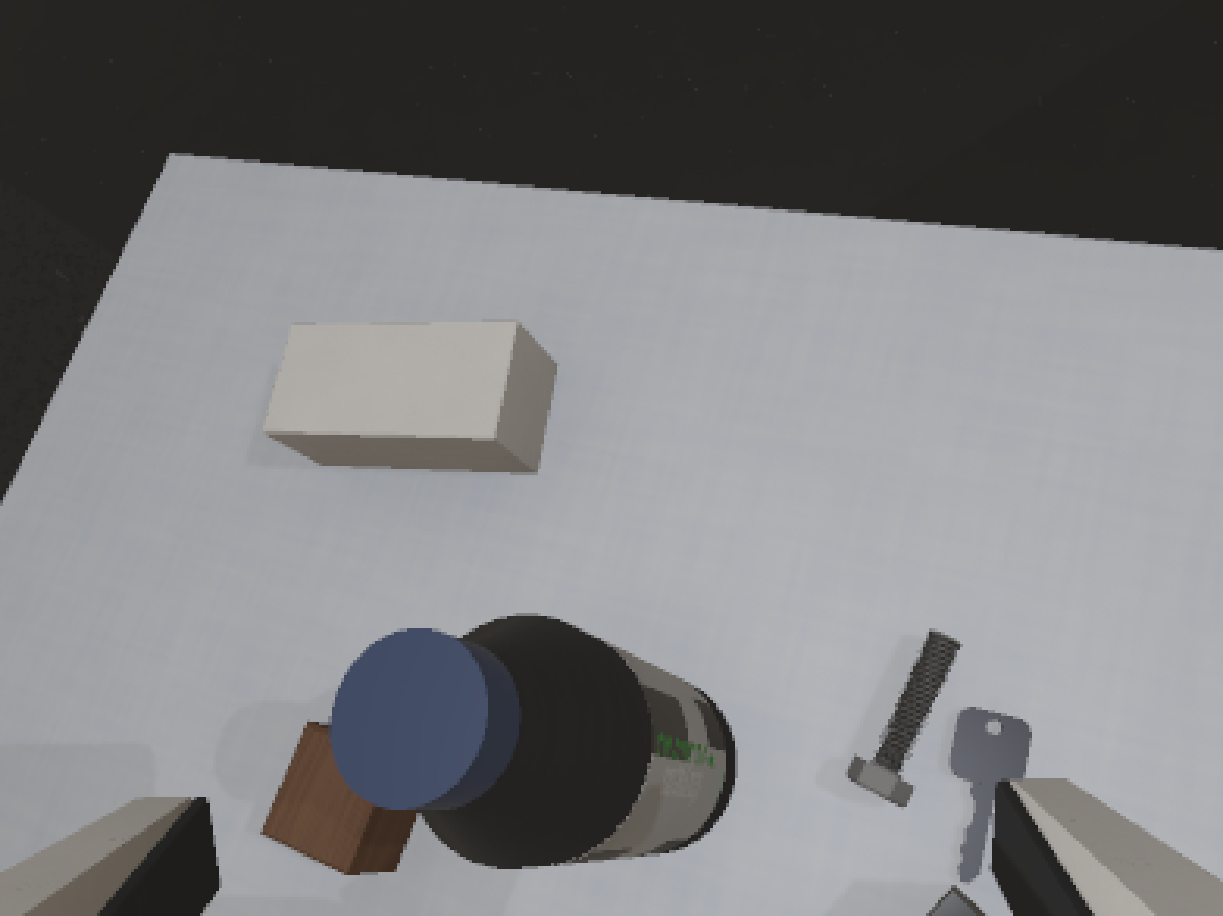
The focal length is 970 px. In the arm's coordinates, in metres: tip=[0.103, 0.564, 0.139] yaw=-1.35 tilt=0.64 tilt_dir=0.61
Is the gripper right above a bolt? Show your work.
Bolt: at (905, 720)
Going straight down, the gripper lands at: (800, 827)
Gap right in the image ≈ 0.033 m
Gap up in the image ≈ 0.027 m
Image right, in the arm's axes = (cos(yaw), sin(yaw)) = (cos(-1.35), sin(-1.35)) = (0.219, -0.976)
Image up, in the arm's axes = (-sin(yaw), cos(yaw)) = (0.976, 0.219)
Move = gap right × image right + gap up × image up = 0.033 × (0.219, -0.976) + 0.027 × (0.976, 0.219) = (0.034, -0.026) m
New position = tip + move = (0.103, 0.564) + (0.034, -0.026) = (0.137, 0.538) m
Distance to move = √(0.034² + (-0.026)²) = 0.043 m
Lined up (within 0.02 m)? 0.043 ≥ 0.02, so no
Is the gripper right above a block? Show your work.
Block: at (333, 814)
Going straight down, the gripper lands at: (800, 827)
Gap right in the image ≈ -0.132 m
Gap up in the image ≈ 0.006 m
Image right, in the arm's axes = (cos(yaw), sin(yaw)) = (cos(-1.35), sin(-1.35)) = (0.219, -0.976)
Image up, in the arm's axes = (-sin(yaw), cos(yaw)) = (0.976, 0.219)
Move = gap right × image right + gap up × image up = -0.132 × (0.219, -0.976) + 0.006 × (0.976, 0.219) = (-0.023, 0.130) m
New position = tip + move = (0.103, 0.564) + (-0.023, 0.130) = (0.080, 0.694) m
Distance to move = √((-0.023)² + 0.130²) = 0.132 m
Lined up (within 0.02 m)? 0.132 ≥ 0.02, so no
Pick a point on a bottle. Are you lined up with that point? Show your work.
Bottle: at (533, 742)
Going straight down, the gripper lands at: (800, 827)
Gap right in the image ≈ -0.028 m
Gap up in the image ≈ 0.016 m
Image right, in the arm's axes = (cos(yaw), sin(yaw)) = (cos(-1.35), sin(-1.35)) = (0.219, -0.976)
Image up, in the arm's axes = (-sin(yaw), cos(yaw)) = (0.976, 0.219)
Move = gap right × image right + gap up × image up = -0.028 × (0.219, -0.976) + 0.016 × (0.976, 0.219) = (0.009, 0.031) m
New position = tip + move = (0.103, 0.564) + (0.009, 0.031) = (0.112, 0.595) m
Distance to move = √(0.009² + 0.031²) = 0.032 m
Lined up (within 0.02 m)? 0.032 ≥ 0.02, so no
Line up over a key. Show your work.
Key: at (980, 767)
Going straight down, the gripper lands at: (800, 827)
Gap right in the image ≈ 0.051 m
Gap up in the image ≈ 0.015 m
Image right, in the arm's axes = (cos(yaw), sin(yaw)) = (cos(-1.35), sin(-1.35)) = (0.219, -0.976)
Image up, in the arm's axes = (-sin(yaw), cos(yaw)) = (0.976, 0.219)
Move = gap right × image right + gap up × image up = 0.051 × (0.219, -0.976) + 0.015 × (0.976, 0.219) = (0.026, -0.046) m
New position = tip + move = (0.103, 0.564) + (0.026, -0.046) = (0.129, 0.518) m
Distance to move = √(0.026² + (-0.046)²) = 0.053 m
Already lined up (within 0.02 m)? 0.053 ≥ 0.02, so no
